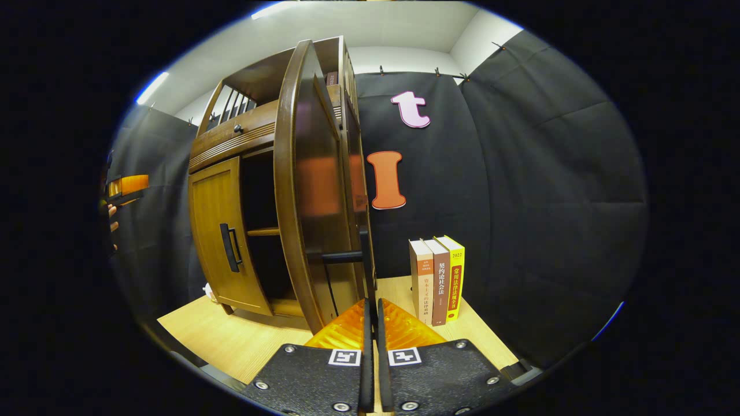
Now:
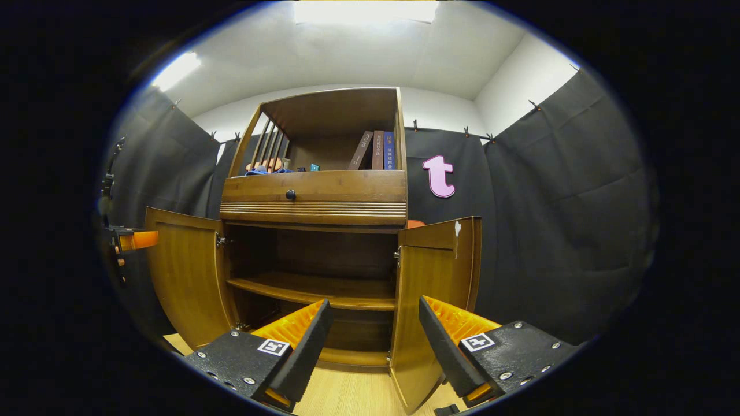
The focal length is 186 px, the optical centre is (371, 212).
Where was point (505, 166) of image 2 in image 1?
[483, 98]
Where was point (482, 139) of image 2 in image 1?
[456, 78]
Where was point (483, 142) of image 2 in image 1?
[458, 81]
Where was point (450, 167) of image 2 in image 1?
[421, 101]
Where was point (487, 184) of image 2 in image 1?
[466, 115]
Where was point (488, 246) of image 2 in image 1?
[478, 177]
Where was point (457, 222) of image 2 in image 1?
moved
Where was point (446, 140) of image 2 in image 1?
[415, 80]
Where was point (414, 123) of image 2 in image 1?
[380, 69]
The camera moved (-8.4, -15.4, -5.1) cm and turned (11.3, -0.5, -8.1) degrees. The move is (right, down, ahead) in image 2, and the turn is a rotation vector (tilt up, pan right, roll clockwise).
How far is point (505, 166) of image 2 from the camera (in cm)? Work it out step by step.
Same point in image 1: (483, 98)
Lens distortion: too large to triangulate
Depth by eye ≈ 81.7 cm
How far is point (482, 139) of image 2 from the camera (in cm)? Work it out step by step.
Same point in image 1: (456, 78)
Lens distortion: too large to triangulate
Depth by eye ≈ 100.9 cm
